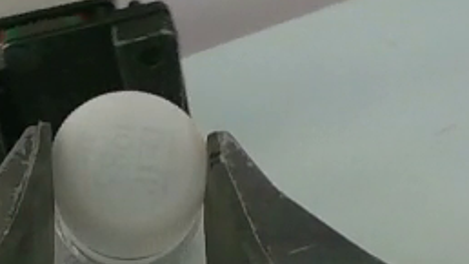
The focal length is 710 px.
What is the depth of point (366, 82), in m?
0.763
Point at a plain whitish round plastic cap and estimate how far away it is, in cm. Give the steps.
Location: (128, 152)
Edge pixels: (129, 91), (129, 259)
Size in the image = 259 − 91 = 168 px
Physical size ≈ 3.3 cm
Distance from the camera = focal length × physical size / size in the image = 710 × 3.3 / 168 = 13.9 cm
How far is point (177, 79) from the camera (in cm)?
24.9
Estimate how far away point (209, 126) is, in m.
0.785
